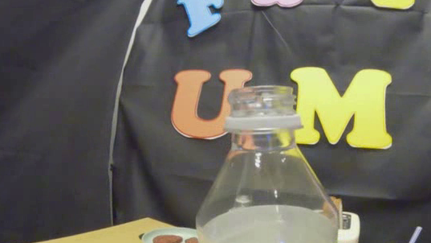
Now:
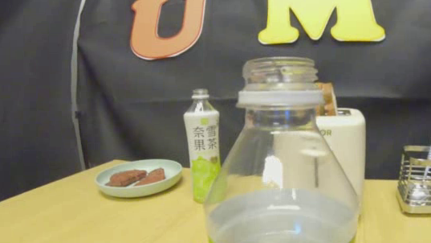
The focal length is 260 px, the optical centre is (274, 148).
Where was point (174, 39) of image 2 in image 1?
[212, 122]
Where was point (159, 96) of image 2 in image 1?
[193, 173]
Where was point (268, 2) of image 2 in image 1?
[298, 102]
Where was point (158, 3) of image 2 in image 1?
[199, 81]
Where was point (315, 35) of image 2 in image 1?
[333, 140]
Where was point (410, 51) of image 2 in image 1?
[411, 158]
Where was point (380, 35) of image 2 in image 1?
[387, 143]
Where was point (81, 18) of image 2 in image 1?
[124, 74]
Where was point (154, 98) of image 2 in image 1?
[189, 173]
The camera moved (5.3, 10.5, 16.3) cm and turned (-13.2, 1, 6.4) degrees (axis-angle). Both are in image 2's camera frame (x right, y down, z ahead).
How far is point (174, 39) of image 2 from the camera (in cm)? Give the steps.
Match in image 1: (212, 122)
Lens distortion: too large to triangulate
Depth ≈ 69.0 cm
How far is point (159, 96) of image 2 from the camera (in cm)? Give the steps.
Match in image 1: (193, 173)
Lens distortion: too large to triangulate
Depth ≈ 72.3 cm
